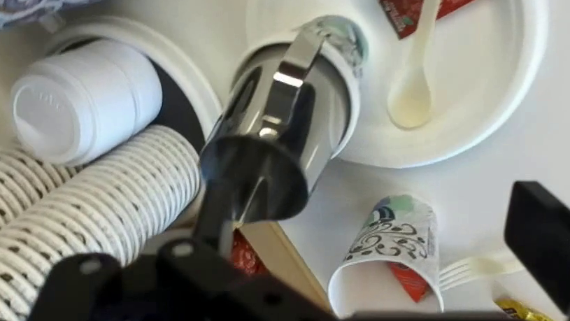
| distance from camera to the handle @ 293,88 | 245 mm. |
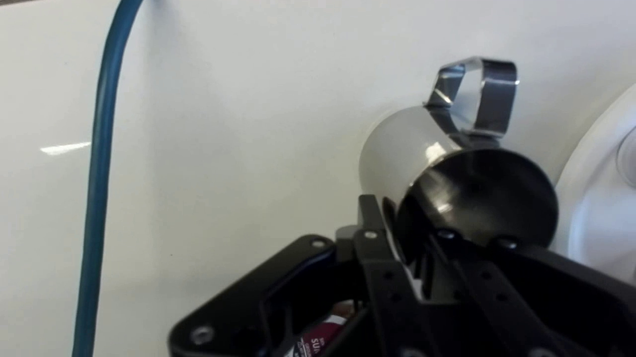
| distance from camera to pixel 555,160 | 232 mm. |
